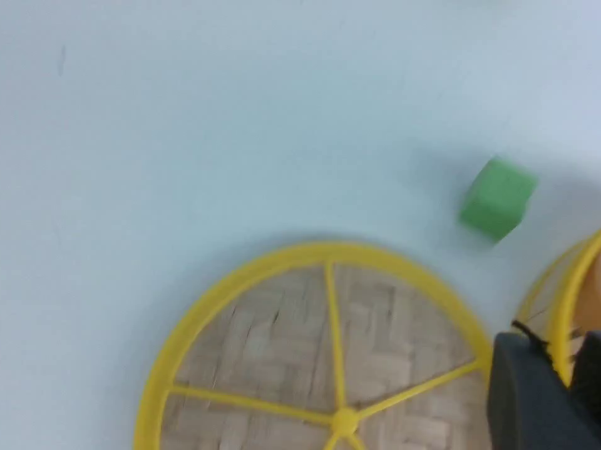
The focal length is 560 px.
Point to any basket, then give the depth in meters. (563, 312), 0.311 m
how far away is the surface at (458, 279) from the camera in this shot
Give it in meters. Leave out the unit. 0.389
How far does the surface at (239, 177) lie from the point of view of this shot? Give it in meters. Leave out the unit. 0.397
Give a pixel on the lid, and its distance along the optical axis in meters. (320, 349), 0.328 m
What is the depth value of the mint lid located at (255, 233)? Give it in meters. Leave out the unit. Mint lid not found.
